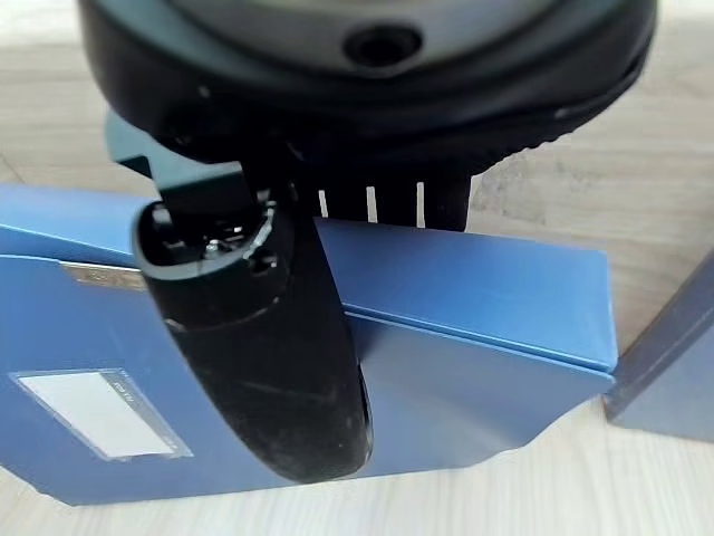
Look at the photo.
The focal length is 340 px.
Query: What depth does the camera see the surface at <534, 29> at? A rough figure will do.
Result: 0.04 metres.
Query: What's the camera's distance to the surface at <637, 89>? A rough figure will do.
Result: 0.15 metres.
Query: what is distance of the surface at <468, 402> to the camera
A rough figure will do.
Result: 0.12 metres.
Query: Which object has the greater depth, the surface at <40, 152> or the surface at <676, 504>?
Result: The surface at <40, 152>.
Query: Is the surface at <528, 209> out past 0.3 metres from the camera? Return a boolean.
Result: False
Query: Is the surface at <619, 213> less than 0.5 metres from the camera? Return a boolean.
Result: True
